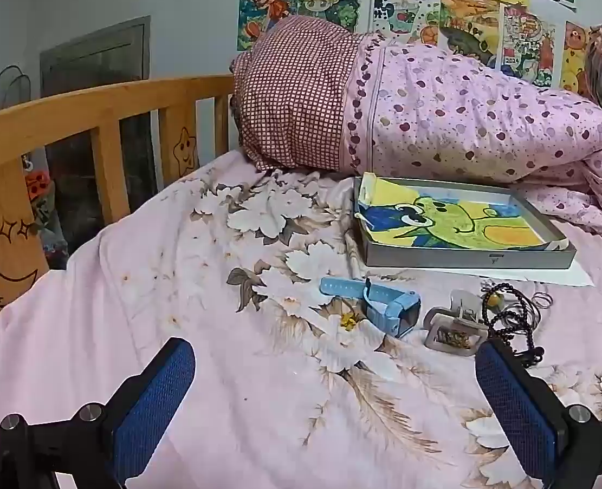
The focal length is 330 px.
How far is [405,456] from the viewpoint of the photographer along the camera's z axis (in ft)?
0.624

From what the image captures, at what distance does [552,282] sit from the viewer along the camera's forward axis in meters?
0.377

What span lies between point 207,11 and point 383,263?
4.503 feet

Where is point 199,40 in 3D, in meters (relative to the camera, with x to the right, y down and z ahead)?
(-0.468, -0.890, 1.216)

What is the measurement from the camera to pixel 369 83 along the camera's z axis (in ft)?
2.023

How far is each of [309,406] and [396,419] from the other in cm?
6.7

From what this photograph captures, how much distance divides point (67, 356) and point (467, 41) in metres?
1.483

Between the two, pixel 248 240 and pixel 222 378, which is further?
pixel 248 240

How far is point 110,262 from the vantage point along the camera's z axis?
35.9 centimetres

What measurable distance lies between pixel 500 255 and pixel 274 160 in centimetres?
49.4

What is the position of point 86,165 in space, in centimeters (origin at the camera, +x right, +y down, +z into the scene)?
(-126.7, -45.3, 161.8)

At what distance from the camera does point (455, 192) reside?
610 mm

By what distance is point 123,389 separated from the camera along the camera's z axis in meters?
0.077

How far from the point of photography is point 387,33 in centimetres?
108.5

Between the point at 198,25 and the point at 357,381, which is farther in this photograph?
the point at 198,25

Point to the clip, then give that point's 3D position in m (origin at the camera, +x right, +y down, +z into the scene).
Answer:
(454, 325), at (0.144, 0.077, 0.284)

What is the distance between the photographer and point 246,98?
67.0 centimetres

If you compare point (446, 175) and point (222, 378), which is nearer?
point (222, 378)

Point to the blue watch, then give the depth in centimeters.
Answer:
(373, 306), 30.9 centimeters
